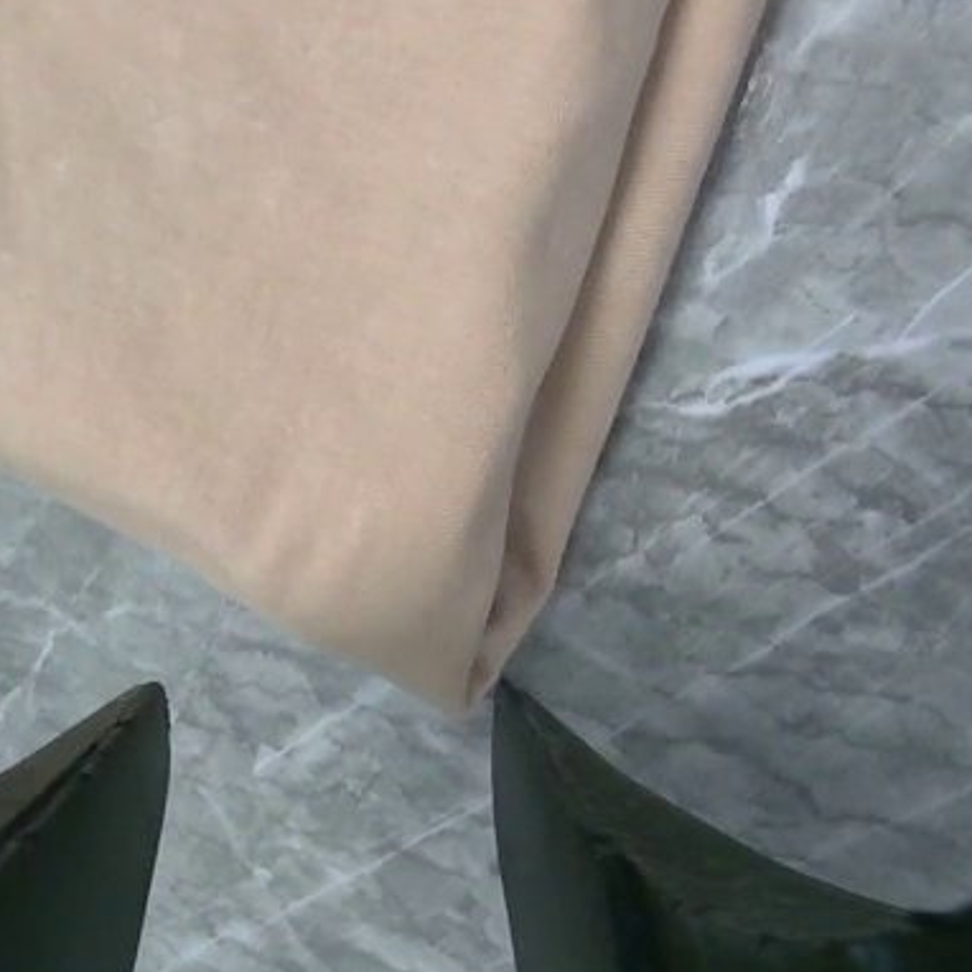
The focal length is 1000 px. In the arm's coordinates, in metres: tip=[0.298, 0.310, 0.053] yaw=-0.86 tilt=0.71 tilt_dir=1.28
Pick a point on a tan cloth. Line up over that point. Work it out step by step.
Tan cloth: at (220, 258)
Going straight down, the gripper lands at: (365, 676)
Offset right in the picture ≈ -0.023 m
Offset up in the picture ≈ 0.064 m
Picture right, in the arm's axes = (cos(yaw), sin(yaw)) = (cos(-0.86), sin(-0.86)) = (0.652, -0.758)
Picture up, in the arm's axes = (-sin(yaw), cos(yaw)) = (0.758, 0.652)
Move = offset right * picture right + offset up * picture up = -0.023 * (0.652, -0.758) + 0.064 * (0.758, 0.652) = (0.034, 0.059) m
Target = tip + move = (0.298, 0.310) + (0.034, 0.059) = (0.332, 0.369) m
Distance to move = sqrt(0.034^2 + 0.059^2) = 0.068 m
Lined up already (within 0.02 m)? 0.068 >= 0.02, so no
